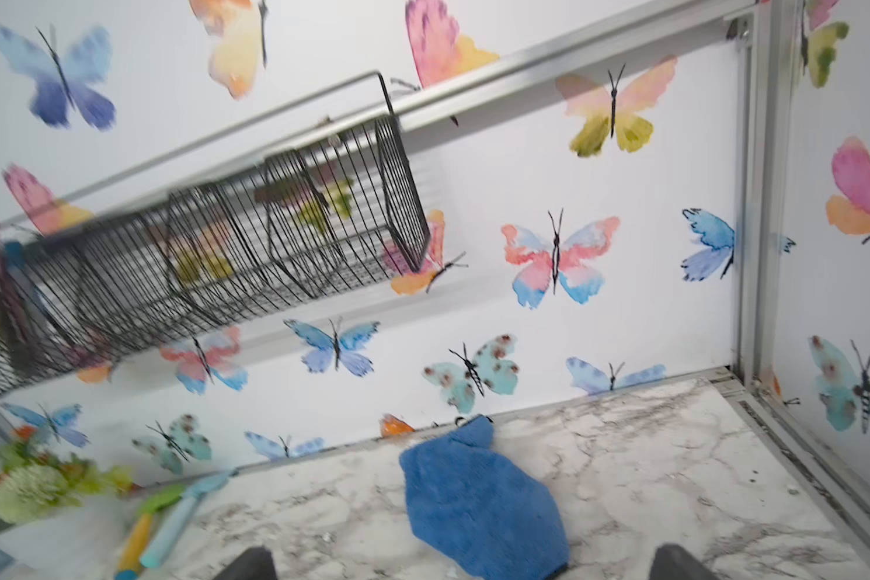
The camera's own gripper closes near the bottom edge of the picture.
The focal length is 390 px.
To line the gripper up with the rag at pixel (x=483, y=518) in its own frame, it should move 1.2 inches right and 9.8 inches down.
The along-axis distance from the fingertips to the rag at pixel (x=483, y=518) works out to 9.1 inches.
